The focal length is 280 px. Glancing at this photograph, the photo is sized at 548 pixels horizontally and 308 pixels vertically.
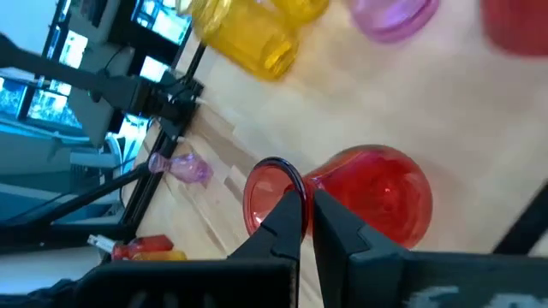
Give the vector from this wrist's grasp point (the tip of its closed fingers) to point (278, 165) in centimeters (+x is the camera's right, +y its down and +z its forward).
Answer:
(-1.1, -1.4, 0.4)

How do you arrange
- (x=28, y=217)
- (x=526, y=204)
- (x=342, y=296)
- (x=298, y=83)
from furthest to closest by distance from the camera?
(x=28, y=217), (x=298, y=83), (x=526, y=204), (x=342, y=296)

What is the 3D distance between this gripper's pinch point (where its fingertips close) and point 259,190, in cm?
2.6

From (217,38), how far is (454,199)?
0.216m

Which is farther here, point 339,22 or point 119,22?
point 119,22

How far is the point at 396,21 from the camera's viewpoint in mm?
196

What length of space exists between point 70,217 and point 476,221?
2.638 ft

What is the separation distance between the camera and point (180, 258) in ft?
1.974

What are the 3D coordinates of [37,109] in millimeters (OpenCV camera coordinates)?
(-2486, -466, 2810)

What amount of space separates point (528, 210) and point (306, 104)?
17.7 centimetres

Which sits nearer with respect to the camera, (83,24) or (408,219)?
(408,219)

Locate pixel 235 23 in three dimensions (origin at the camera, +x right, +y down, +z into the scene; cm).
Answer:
(-3.8, -11.2, 23.5)

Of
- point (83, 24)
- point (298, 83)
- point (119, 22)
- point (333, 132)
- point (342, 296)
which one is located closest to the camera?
point (342, 296)

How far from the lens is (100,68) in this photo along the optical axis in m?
1.033

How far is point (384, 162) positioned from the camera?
0.151 metres

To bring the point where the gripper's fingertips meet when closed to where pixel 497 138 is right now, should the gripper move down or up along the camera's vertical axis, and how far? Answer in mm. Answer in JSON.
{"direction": "up", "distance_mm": 28}

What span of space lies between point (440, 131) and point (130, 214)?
31.42 inches

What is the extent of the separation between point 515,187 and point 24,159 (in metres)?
2.587

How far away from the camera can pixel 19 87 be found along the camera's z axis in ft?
8.800

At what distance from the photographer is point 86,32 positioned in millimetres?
956

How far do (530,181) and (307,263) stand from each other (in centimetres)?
29.8

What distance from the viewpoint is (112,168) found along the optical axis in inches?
70.54

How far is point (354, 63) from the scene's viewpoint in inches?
9.22

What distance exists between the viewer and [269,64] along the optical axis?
27.3 centimetres

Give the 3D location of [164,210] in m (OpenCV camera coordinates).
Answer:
(-0.282, 0.138, 0.678)

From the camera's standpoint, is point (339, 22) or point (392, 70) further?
point (339, 22)

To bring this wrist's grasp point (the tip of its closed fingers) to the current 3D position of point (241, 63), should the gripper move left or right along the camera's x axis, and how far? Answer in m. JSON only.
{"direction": "left", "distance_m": 0.048}
